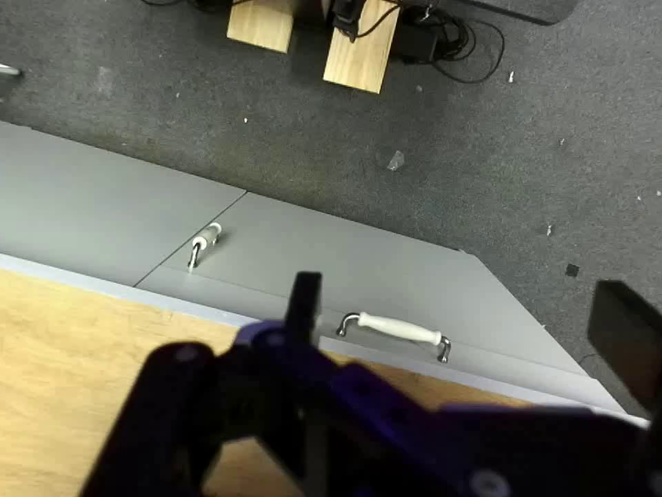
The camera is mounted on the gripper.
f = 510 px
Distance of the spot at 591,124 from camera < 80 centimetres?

No

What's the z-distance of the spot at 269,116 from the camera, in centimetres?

116.4 centimetres, roughly.

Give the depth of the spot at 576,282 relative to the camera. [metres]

Approximately 1.248 metres.

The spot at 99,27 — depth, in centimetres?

It's about 112.5 centimetres away.

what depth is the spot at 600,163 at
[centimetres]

That's 120.0 centimetres.

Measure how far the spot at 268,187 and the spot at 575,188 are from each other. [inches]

Roughly 29.1 inches.

